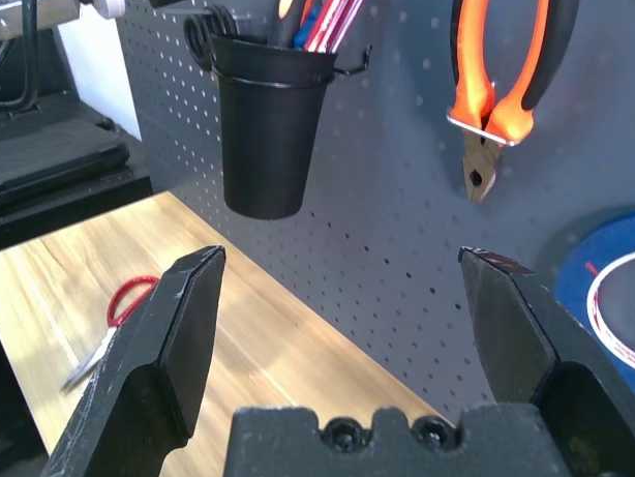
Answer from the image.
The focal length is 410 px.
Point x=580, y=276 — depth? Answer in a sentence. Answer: Point x=580, y=276 is at a depth of 23.9 cm.
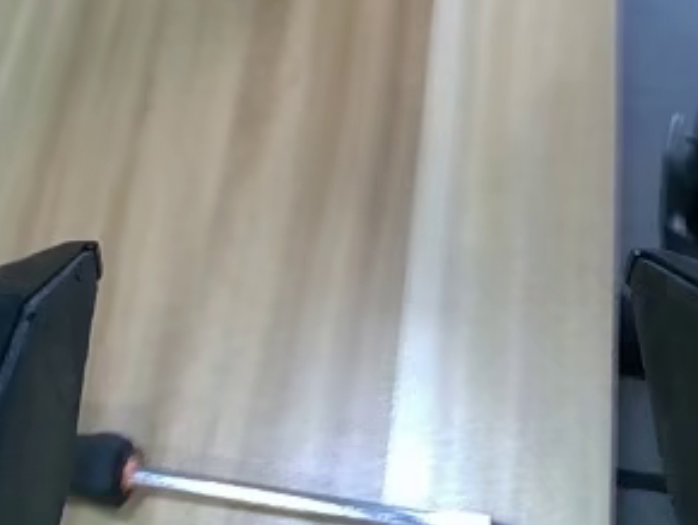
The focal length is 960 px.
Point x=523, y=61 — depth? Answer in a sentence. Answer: Point x=523, y=61 is at a depth of 27.4 cm.
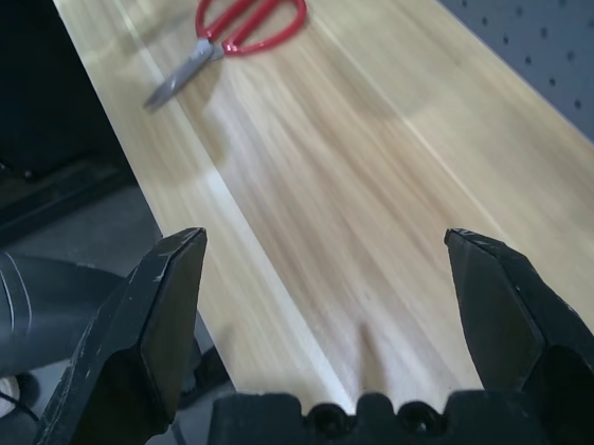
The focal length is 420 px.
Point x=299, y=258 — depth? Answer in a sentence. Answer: Point x=299, y=258 is at a depth of 26.8 cm.
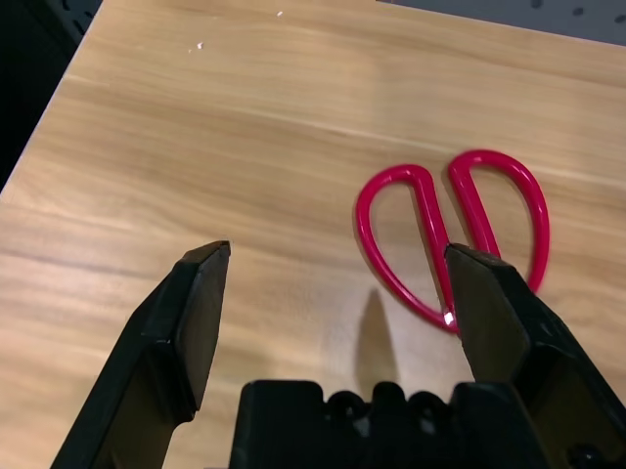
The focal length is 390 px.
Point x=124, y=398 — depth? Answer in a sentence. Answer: Point x=124, y=398 is at a depth of 6.4 cm.
